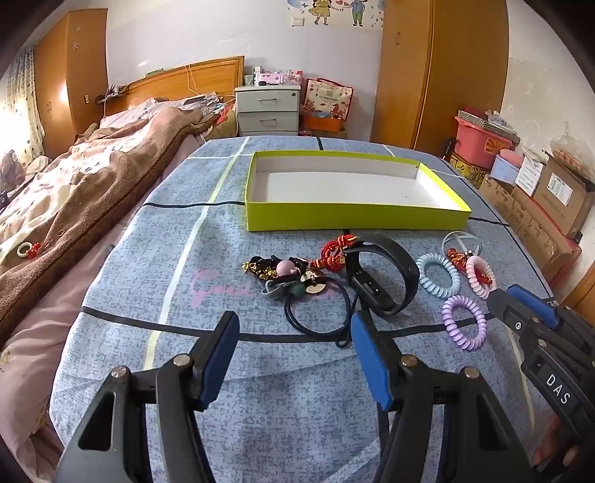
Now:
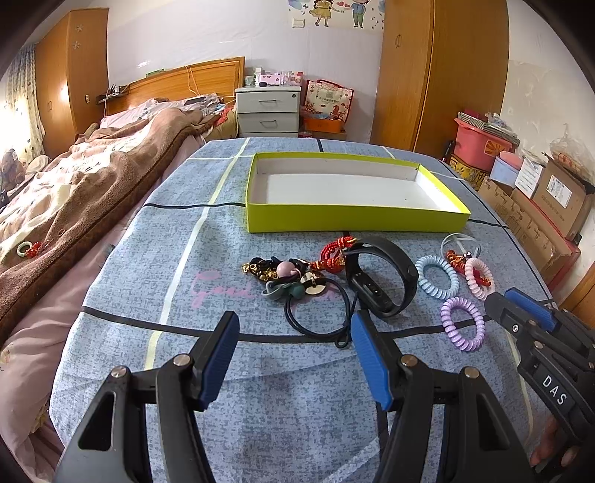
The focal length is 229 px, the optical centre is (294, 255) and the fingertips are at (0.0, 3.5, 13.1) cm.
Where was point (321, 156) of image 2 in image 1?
[321, 154]
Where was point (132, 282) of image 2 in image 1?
[132, 281]
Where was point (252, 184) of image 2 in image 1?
[252, 182]
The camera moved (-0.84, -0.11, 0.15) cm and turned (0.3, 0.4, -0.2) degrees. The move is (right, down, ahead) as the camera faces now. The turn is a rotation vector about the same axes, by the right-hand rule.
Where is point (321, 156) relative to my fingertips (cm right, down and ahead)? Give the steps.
Match in image 1: (321, 154)
Lens distortion: small
With the camera's turn undone = (321, 154) rotated by (-0.3, -0.4, 0.2) degrees = (320, 156)
Shift in x = 320 - 321 = -1 px, too small to triangulate
Estimated depth ~ 32.0 cm
Right of the camera ~ 4.1 cm
Down from the camera ~ -15.0 cm
From the fingertips = (right, down, depth) - fingertips = (4.1, -15.0, 32.0) - (0.0, 3.5, 13.1) = (4.1, -18.5, 18.9) cm
Would the fingertips close on that exact spot? no
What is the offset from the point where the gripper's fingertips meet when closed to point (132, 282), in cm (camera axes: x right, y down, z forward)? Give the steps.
Match in image 1: (132, 281)
Lens distortion: too large to triangulate
Estimated depth ~ 17.0 cm
Right of the camera ~ -14.7 cm
Down from the camera ~ 2.4 cm
From the fingertips = (right, down, depth) - fingertips = (-14.7, 2.4, 17.0) - (0.0, 3.5, 13.1) = (-14.7, -1.1, 3.9) cm
Would the fingertips close on that exact spot? no
